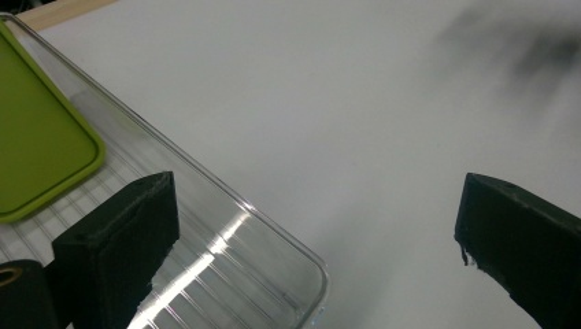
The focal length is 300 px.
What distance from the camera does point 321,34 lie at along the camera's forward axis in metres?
0.32

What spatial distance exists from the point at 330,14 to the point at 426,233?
0.27 metres

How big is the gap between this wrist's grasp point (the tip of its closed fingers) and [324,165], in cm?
10.6

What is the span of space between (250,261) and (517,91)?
0.944 ft

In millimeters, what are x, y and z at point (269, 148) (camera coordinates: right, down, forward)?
(-16, -12, 225)

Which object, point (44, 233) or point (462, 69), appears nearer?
point (44, 233)

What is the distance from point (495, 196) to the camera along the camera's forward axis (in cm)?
7.6

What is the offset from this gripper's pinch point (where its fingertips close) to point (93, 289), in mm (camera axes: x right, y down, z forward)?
(-47, 17, -57)

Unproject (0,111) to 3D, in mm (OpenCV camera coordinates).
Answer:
(-168, -31, 171)

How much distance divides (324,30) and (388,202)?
0.21 metres

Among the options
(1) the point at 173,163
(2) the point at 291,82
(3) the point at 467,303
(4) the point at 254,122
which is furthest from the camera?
(2) the point at 291,82

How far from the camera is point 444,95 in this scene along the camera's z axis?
269 mm

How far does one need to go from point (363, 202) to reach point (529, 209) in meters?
0.14

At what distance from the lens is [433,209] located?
0.20 metres

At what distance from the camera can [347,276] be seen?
0.17 meters

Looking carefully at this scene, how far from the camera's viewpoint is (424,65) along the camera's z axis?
0.29m

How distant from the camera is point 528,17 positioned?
355 mm

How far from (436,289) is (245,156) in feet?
0.49

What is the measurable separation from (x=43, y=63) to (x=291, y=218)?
10.63 inches

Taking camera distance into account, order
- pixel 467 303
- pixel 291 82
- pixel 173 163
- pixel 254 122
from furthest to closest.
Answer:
pixel 291 82, pixel 254 122, pixel 173 163, pixel 467 303

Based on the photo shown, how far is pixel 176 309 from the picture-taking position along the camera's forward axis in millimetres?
160

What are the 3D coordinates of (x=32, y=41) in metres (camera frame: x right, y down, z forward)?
(-0.252, -0.120, 0.288)

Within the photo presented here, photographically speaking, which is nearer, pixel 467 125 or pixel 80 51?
pixel 467 125

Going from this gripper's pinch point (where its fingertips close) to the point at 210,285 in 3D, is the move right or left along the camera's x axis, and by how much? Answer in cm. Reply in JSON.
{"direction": "left", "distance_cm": 5.5}

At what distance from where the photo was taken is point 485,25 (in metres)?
0.34

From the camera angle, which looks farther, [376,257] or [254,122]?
[254,122]

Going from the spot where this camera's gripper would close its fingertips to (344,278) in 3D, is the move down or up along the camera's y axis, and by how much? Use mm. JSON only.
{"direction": "down", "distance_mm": 59}
